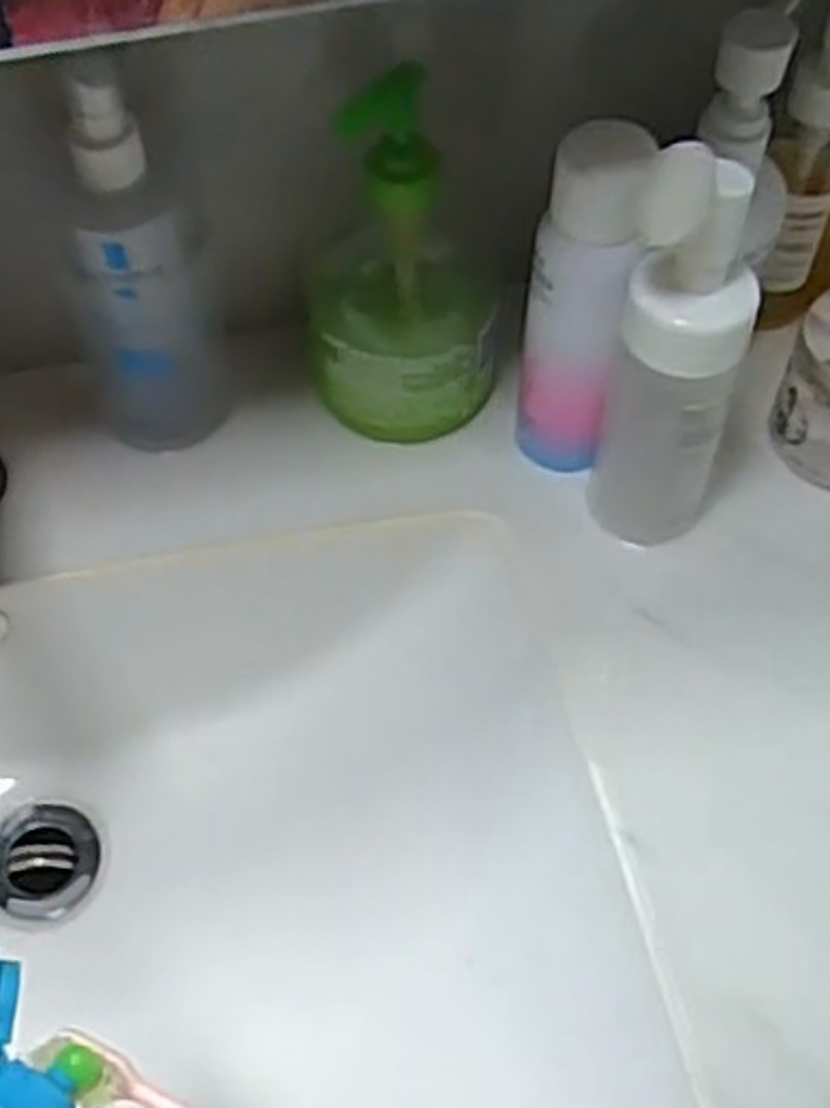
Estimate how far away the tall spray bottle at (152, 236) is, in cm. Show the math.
Edges: (83, 62), (176, 448)
Actual size ≈ 16.6 cm
Size in pixels = √((176 − 83)² + (448 − 62)²) = 397 px
Focal length ≈ 1290 px
Depth = focal length × actual size ÷ size in pixels = 1290 × 16.6 ÷ 397 = 53.9 cm
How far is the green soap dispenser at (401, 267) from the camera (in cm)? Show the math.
Edges: (394, 65), (418, 444)
Actual size ≈ 16.1 cm
Size in pixels = √((418 − 394)² + (444 − 65)²) = 380 px
Depth = focal length × actual size ÷ size in pixels = 1290 × 16.1 ÷ 380 = 54.7 cm
